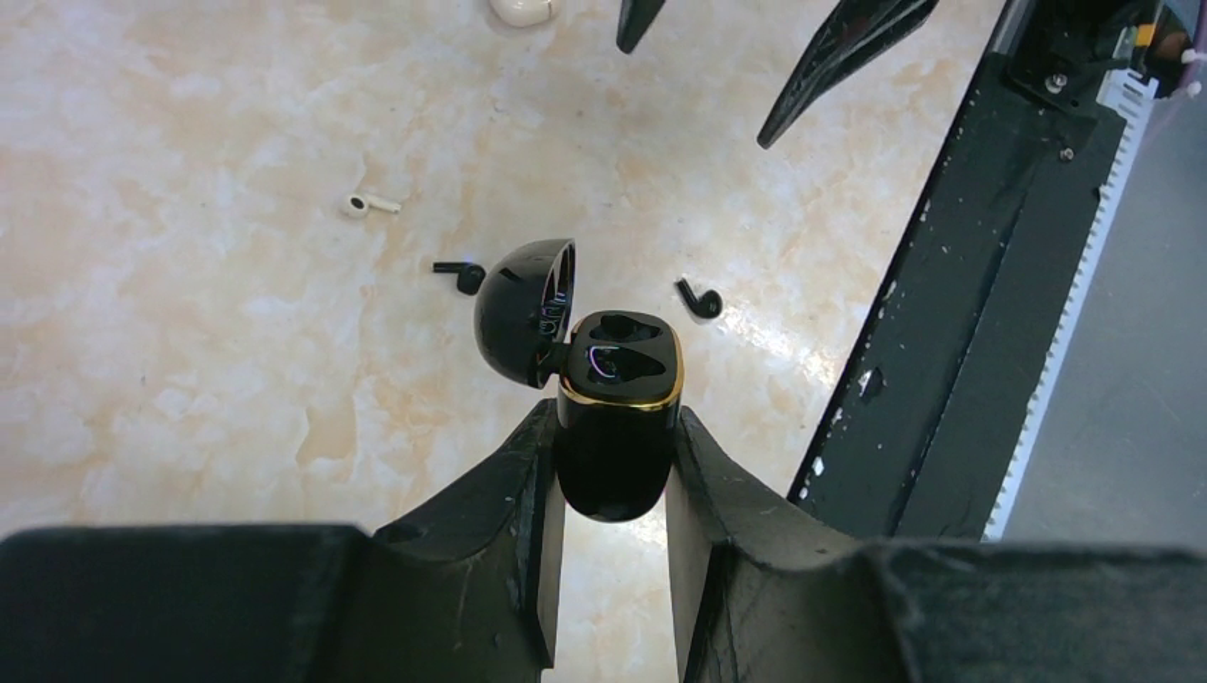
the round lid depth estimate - 4.5 inches
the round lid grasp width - 0.7 inches
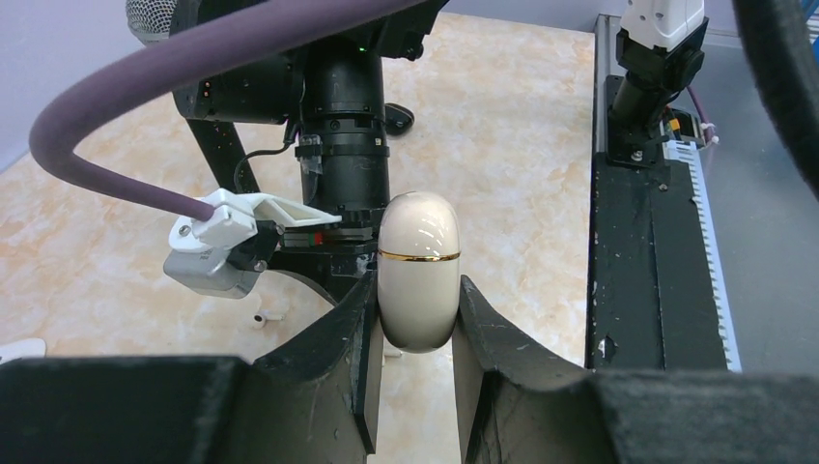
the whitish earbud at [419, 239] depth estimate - 4.0 inches
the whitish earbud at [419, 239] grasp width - 0.8 inches
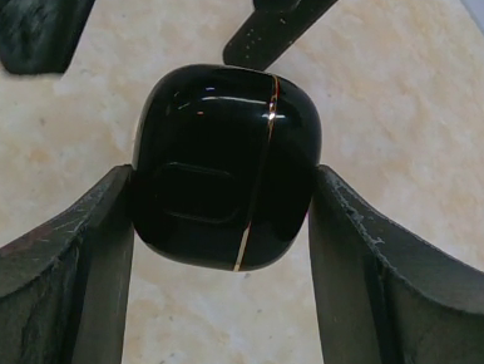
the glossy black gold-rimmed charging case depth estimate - 4.8 inches
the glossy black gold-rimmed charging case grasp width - 1.7 inches
